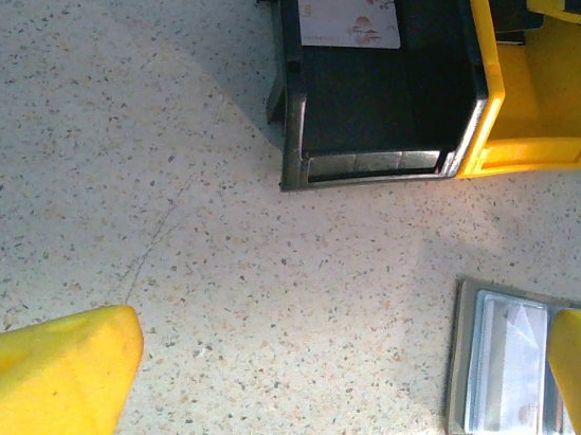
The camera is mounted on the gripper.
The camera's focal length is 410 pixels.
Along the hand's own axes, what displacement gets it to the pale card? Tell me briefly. Looks like 0.2 cm to the right, 4.7 cm up and 26.4 cm forward.
